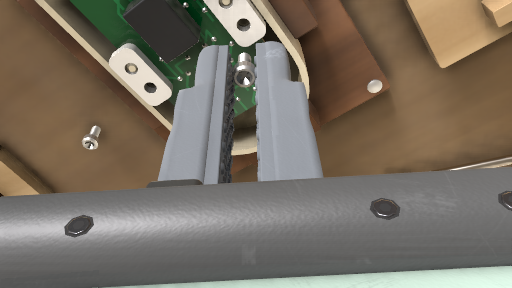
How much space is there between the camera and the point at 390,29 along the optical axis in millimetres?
229

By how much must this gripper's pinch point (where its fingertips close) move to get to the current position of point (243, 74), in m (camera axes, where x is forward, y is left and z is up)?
(-0.002, 0.000, -0.003)

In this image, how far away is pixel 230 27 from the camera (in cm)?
18.3

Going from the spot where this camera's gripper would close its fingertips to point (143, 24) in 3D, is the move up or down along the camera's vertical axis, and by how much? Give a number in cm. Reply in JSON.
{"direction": "up", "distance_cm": 1.9}

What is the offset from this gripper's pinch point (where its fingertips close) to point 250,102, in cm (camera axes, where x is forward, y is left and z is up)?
(5.1, -0.2, -0.8)

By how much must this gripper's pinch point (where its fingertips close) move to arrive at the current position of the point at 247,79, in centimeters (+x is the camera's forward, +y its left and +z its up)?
(-0.3, -0.1, -0.4)

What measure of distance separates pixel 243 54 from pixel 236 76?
0.014 metres

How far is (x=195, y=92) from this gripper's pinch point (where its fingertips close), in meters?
0.037

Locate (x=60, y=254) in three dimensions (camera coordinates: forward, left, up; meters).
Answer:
(0.069, 0.030, -0.017)

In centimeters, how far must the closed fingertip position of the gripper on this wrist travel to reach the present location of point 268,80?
3.1

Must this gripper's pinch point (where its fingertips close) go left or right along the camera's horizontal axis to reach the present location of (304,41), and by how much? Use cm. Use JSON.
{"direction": "right", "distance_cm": 2.8}

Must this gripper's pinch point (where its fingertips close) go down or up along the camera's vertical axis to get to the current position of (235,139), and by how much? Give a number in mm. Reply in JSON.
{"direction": "down", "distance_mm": 25}

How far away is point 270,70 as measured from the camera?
138 millimetres

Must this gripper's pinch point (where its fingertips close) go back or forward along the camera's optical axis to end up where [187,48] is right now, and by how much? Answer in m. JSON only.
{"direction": "forward", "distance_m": 0.019}

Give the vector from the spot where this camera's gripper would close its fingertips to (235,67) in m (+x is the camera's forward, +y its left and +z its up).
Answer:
(-0.006, 0.003, -0.001)

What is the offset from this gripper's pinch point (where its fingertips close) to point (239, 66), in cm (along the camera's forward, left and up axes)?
(-0.7, 0.2, 0.0)

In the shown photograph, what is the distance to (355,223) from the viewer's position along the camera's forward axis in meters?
0.070

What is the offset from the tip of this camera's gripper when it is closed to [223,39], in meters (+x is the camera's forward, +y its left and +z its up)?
(0.031, 0.010, 0.018)
